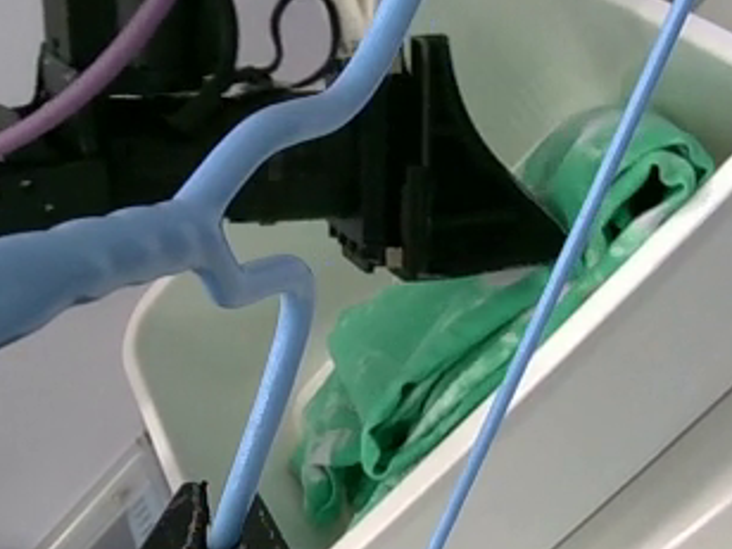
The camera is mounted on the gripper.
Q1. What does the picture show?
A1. A black mechanical device reaches over green cloth in a pale bin, with blue tubes or coated wires in front.

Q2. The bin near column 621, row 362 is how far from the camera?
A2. Roughly 43.2 cm.

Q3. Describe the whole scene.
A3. A pale plastic bin holds crumpled green fabric with lighter patches. A black mechanical part reaches over the bin, and blue tubes or coated wires cross the foreground. A purple cable curves through the upper left corner.

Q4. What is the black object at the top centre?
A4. It looks like a black mechanical part, probably part of a robot arm or gripper.

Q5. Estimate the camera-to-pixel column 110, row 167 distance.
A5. Roughly 34.8 cm.

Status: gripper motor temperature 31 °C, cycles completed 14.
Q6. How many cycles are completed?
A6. 14 cycles.

